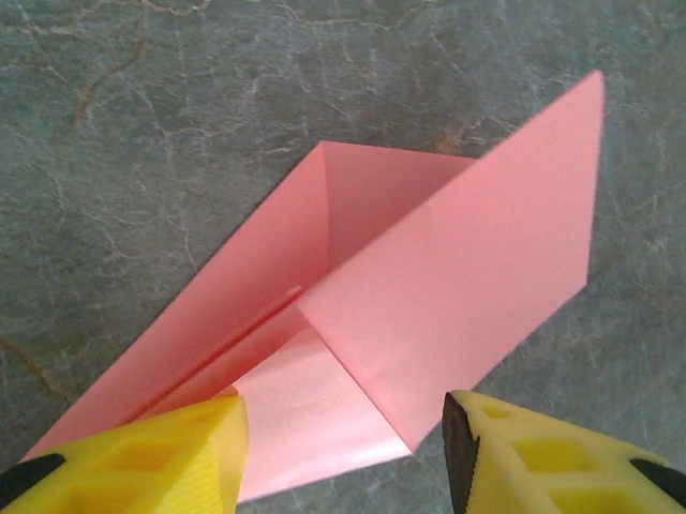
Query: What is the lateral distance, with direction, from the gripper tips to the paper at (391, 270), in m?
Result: 0.012 to the right
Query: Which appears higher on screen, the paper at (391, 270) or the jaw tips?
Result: the paper at (391, 270)
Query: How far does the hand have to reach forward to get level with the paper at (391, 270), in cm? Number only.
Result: 2.3
